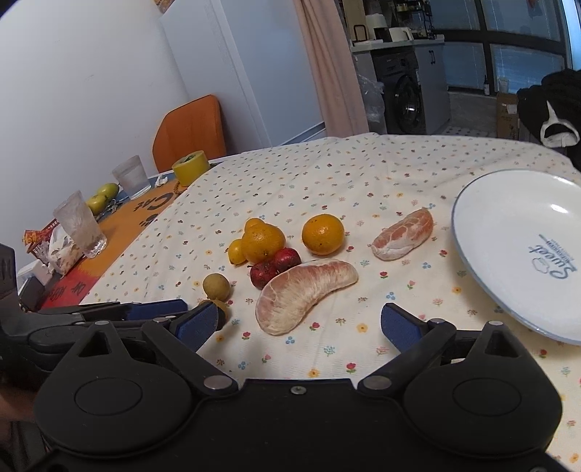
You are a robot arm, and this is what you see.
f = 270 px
> Is the pixel column number of the yellow tape roll higher than that of the image's centre column?
no
> To look directly at the white plate seen at 515,222, should a person facing the camera head-on turn left or right?
left
> If air were blown at the yellow tape roll from the outside inward toward the photo's middle, which way would the yellow tape roll be pushed, right or left?
right
> Does the right half of the photo contain less or more of the white plate seen at 515,222 than the left half?
more
